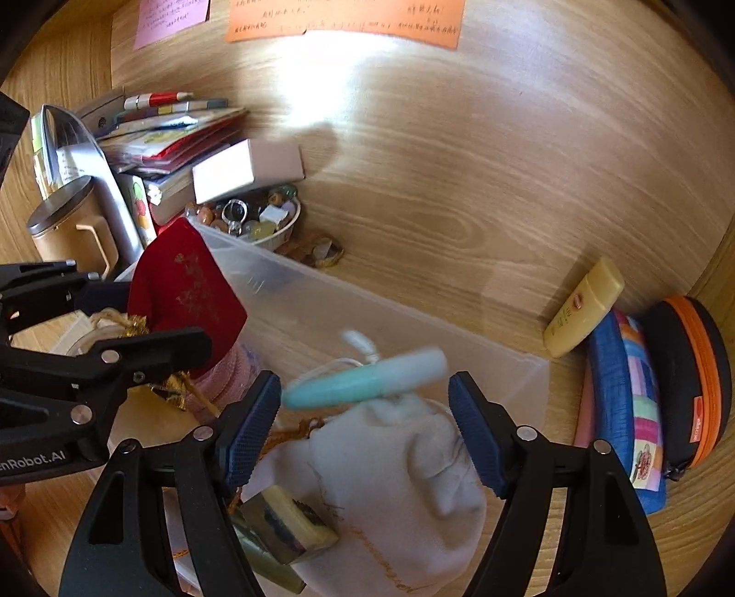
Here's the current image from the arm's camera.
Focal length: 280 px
(1) Depth estimate for the spot at x=580, y=316, please. Answer in millimeters. Number only.
Solution: 188
(2) Depth estimate for the spot at x=391, y=65, please. Answer in millimeters. Number only.
Solution: 155
(3) Depth estimate for the spot at x=163, y=369, please. Answer in millimeters. Number only.
Solution: 79
